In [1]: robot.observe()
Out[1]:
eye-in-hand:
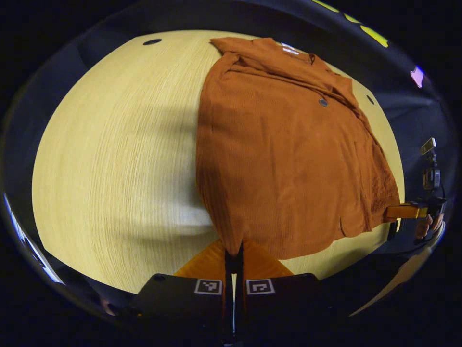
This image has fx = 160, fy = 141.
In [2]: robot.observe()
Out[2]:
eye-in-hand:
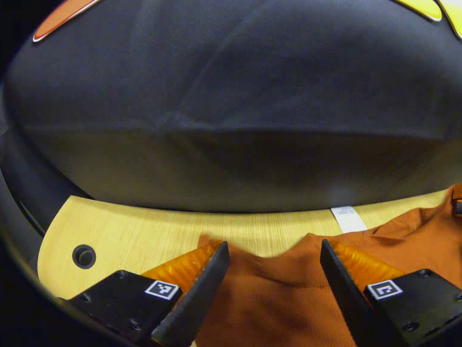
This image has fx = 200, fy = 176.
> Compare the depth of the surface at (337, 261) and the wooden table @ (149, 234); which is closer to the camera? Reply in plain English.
It looks like the surface at (337, 261) is nearer.
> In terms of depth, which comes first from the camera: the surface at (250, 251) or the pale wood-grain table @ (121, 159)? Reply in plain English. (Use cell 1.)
The surface at (250, 251) is nearer the lens.
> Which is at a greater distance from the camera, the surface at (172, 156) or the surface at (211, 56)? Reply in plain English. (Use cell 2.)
The surface at (172, 156) is farther.
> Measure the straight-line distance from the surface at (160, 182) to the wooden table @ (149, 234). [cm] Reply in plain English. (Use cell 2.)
Just about 10.4 cm.
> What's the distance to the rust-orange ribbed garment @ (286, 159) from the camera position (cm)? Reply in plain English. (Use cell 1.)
19.3 cm from the camera.
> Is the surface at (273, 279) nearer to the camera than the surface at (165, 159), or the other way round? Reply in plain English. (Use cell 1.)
The surface at (273, 279) is nearer.
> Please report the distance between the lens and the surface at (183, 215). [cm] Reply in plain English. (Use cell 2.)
29.2 cm.
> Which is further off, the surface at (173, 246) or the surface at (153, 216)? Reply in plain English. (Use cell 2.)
That's the surface at (153, 216).
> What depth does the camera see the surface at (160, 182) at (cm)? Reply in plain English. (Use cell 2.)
Close to 22.9 cm.
